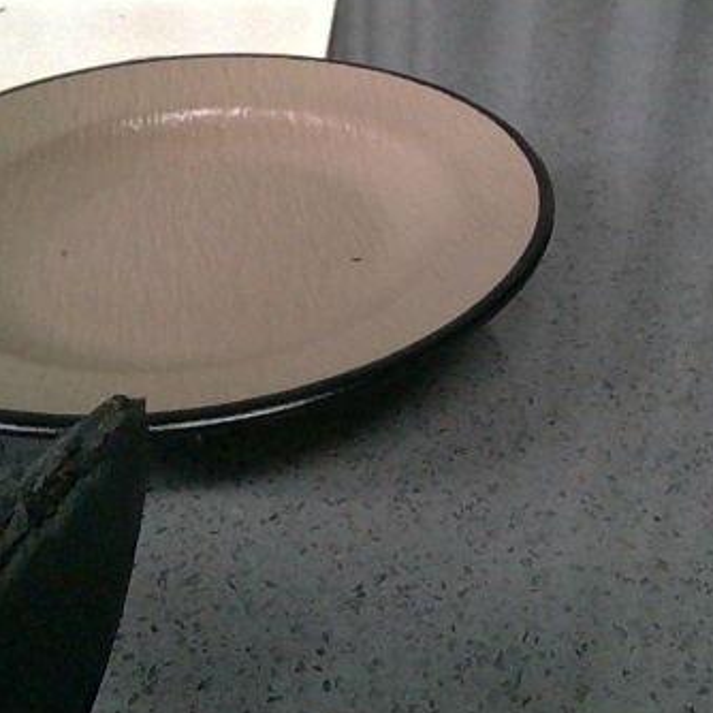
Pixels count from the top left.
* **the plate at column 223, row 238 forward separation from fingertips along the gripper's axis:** 18 cm.
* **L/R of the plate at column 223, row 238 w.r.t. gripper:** Left.
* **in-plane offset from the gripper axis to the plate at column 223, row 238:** Left 7 cm and down 8 cm.
